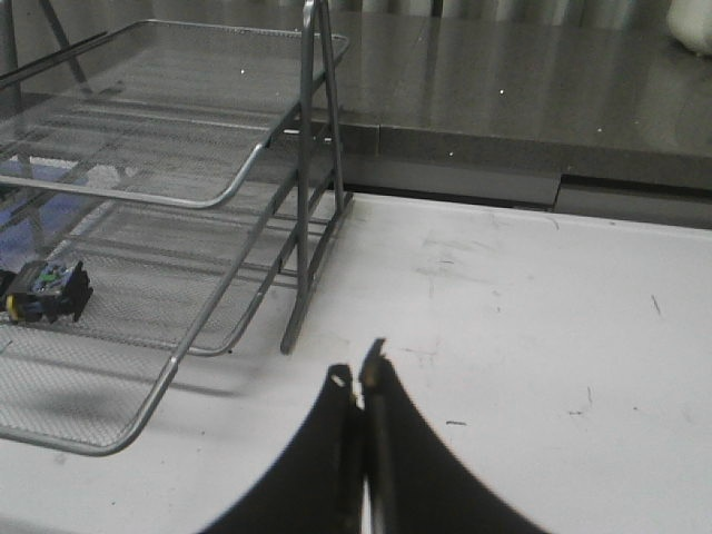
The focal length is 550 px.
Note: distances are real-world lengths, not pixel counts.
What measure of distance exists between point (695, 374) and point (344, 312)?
1.014 ft

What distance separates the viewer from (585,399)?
1.462 feet

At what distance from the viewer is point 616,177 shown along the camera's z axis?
0.635m

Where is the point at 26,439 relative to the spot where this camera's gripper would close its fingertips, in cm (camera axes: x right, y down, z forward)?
(-18.9, 7.4, 19.8)

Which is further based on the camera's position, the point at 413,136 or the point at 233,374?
the point at 413,136

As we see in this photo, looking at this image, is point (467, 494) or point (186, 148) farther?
point (186, 148)

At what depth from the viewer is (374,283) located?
565 mm

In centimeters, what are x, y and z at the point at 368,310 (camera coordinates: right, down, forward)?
(1.6, 5.5, 53.0)

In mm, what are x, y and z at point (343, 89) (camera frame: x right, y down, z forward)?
(-13, -225, 751)

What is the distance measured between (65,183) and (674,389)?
504 millimetres

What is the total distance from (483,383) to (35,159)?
1.309ft

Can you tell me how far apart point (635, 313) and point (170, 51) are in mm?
585

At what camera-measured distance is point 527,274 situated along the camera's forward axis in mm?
582

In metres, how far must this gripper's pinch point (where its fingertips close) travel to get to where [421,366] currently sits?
0.365

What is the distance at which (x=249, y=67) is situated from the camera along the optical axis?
0.614m

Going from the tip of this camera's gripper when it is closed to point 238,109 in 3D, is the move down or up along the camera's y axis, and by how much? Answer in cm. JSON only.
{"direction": "up", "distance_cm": 16.8}

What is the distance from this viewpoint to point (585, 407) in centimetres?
43.9

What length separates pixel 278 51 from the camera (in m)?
0.658

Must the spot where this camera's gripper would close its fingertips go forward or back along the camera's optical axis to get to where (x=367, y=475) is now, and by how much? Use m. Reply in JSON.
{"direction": "back", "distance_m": 0.018}

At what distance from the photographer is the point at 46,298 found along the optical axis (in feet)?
1.189

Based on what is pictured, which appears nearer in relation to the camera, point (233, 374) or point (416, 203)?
point (233, 374)

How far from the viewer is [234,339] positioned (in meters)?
0.420

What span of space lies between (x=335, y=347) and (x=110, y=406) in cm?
18.6

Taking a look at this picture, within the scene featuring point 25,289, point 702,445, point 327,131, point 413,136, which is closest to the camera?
point 25,289

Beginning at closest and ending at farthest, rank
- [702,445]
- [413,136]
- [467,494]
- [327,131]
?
[467,494] < [702,445] < [327,131] < [413,136]

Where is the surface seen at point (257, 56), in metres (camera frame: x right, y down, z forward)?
(-0.111, -0.232, 0.646)

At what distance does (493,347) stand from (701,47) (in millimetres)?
748
